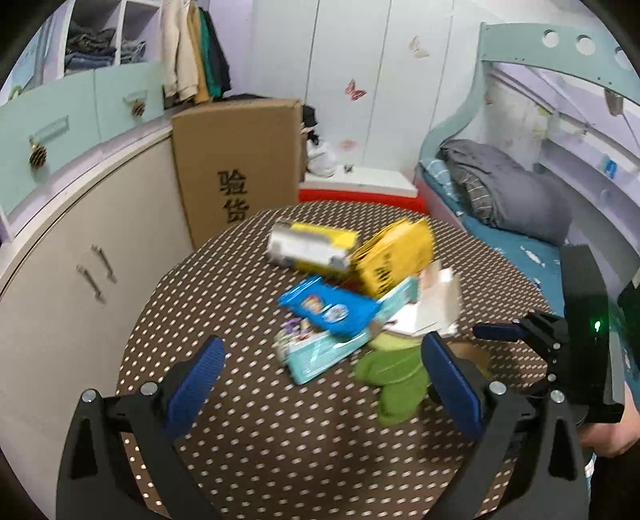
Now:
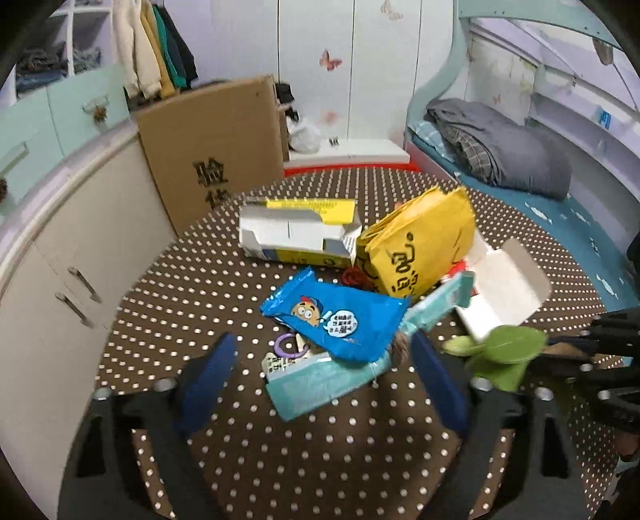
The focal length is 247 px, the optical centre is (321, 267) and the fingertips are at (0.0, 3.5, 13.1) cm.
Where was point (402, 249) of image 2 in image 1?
[382, 265]
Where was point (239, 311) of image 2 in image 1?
[259, 302]
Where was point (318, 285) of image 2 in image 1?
[323, 287]
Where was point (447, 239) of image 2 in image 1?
[413, 256]
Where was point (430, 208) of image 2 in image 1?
[402, 235]
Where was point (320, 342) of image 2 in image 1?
[320, 325]
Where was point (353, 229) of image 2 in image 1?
[352, 252]
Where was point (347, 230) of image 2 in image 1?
[348, 253]
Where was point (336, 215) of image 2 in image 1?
[342, 240]
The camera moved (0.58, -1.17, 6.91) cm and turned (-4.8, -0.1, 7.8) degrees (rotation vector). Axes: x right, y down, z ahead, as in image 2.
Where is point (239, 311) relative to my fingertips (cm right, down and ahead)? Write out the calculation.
In image 1: (259, 302)
Lens distortion: too large to triangulate
Estimated depth ≈ 17.9 cm
Right of the camera ≈ -6.3 cm
Down from the camera ≈ 3.4 cm
From the fingertips = (right, down, depth) − fingertips = (-6.3, 3.4, 17.9) − (0.0, 3.5, 13.1) = (-6.3, -0.1, 4.8) cm
Between the fingers? no
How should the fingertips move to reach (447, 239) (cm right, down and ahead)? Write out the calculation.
In image 1: (413, 256)
Lens distortion: too large to triangulate
Estimated depth ≈ 14.5 cm
Right of the camera ≈ 8.2 cm
Down from the camera ≈ -1.8 cm
From the fingertips = (right, down, depth) − fingertips = (8.2, -1.8, 14.5) − (0.0, 3.5, 13.1) = (8.2, -5.3, 1.4) cm
Between the fingers? no
